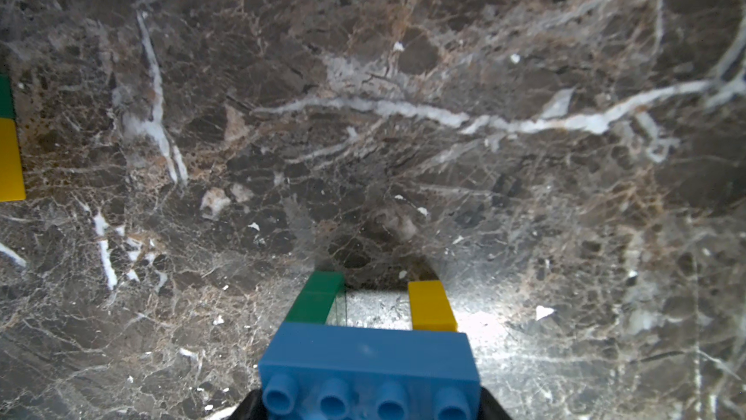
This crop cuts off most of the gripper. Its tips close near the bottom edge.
fingertip move to the yellow brick at 433,316 (L/R, U/D, F/B):
3cm to the right; 1cm up; 2cm forward
estimated depth of the blue brick at 375,392:
8cm
